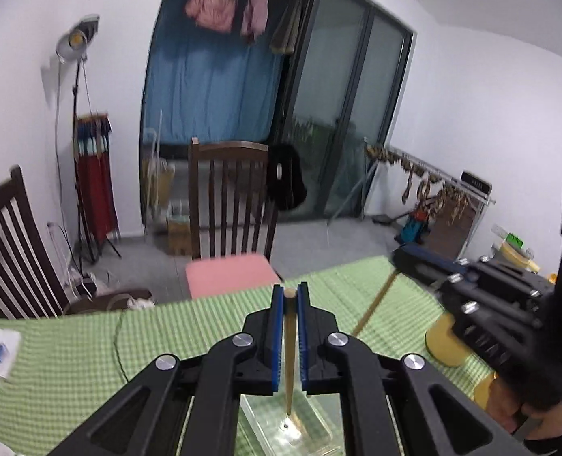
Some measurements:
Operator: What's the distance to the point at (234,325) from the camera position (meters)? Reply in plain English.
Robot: The camera is 0.48 m from the point at (234,325).
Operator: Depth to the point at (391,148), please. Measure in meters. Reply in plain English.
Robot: Roughly 2.09 m from the viewpoint.
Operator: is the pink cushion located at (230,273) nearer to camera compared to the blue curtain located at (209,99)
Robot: Yes.
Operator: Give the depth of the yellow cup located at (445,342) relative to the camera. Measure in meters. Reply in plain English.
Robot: 0.43 m from the camera.
